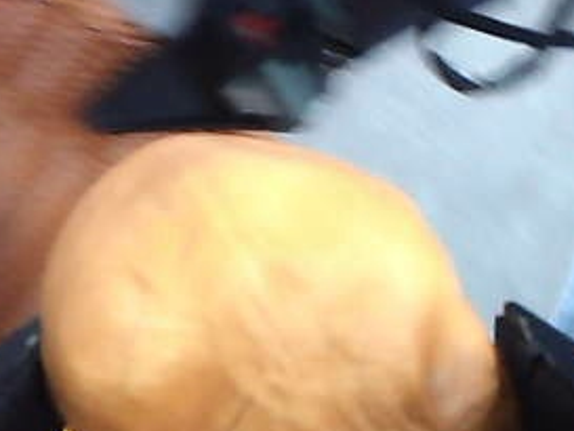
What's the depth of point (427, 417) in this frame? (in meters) About 0.105 m from the camera.
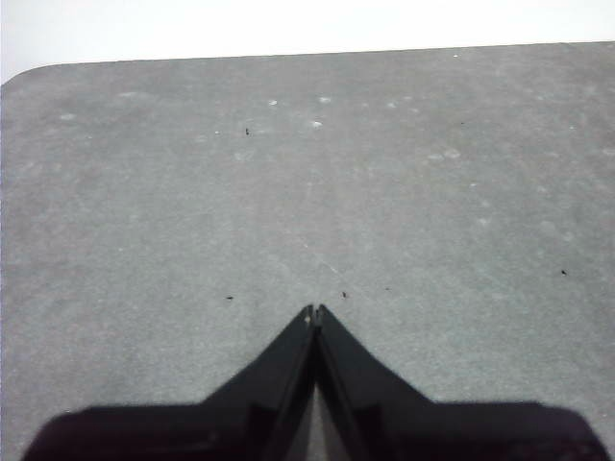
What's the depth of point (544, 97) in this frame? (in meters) About 0.541 m from the camera.
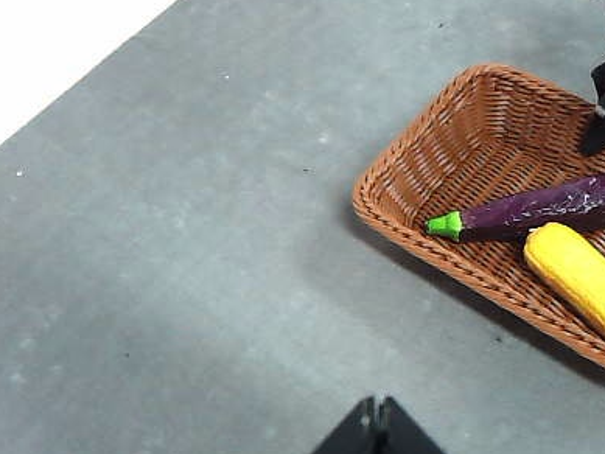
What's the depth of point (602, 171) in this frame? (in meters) About 0.559 m from the camera.
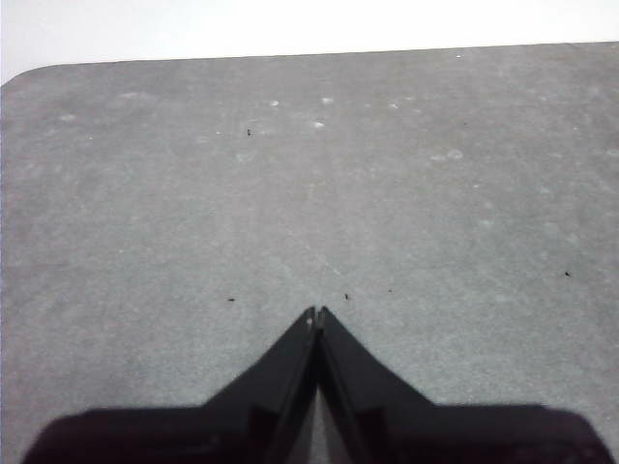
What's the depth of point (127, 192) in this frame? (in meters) About 0.378 m from the camera.
